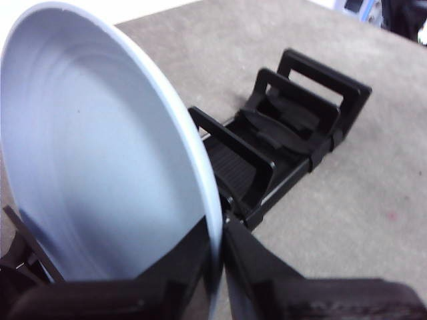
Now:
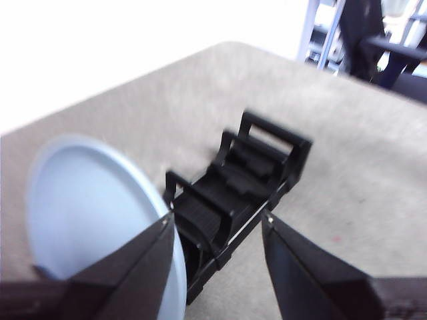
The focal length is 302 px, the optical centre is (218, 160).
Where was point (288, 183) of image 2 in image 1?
[332, 141]
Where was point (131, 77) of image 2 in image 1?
[146, 12]
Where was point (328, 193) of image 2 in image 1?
[380, 160]
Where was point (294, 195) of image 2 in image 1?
[338, 158]
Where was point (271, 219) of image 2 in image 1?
on the gripper
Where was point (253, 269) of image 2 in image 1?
[287, 242]
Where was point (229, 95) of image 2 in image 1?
[260, 42]
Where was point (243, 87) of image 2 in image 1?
[276, 34]
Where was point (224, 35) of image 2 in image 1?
out of view
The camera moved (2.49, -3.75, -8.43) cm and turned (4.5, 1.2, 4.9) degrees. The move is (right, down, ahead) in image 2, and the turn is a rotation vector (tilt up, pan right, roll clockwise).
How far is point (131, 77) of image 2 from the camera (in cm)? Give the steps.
Match in image 1: (146, 12)
Lens distortion: small
Without the rotation = (146, 12) rotated by (-4.5, -1.2, -4.9) degrees = (131, 46)
Parallax in y = 46 - 77 = -31 px
Pixels from centre = 46 - 160 = -114 px
Depth = (focal length * move down - pixels from centre * move ahead) / parallax = (302 * (-3.75) - (-114) * (-8.43)) / (-31) = (-1132.5 - 961.02) / (-31) = -2093.52 / (-31) = 67.5 cm
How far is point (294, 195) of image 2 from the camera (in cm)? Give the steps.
Match in image 1: (338, 158)
Lens distortion: small
Without the rotation = (338, 158) rotated by (-4.5, -1.2, -4.9) degrees = (331, 172)
Parallax in x = 331 - 294 = 37 px
Pixels from centre = 331 - 218 = 113 px
Depth = (focal length * move right - pixels from centre * move ahead) / parallax = (302 * 2.49 - 113 * (-8.43)) / 37 = (751.98 - (-952.59)) / 37 = 1704.57 / 37 = 46.1 cm
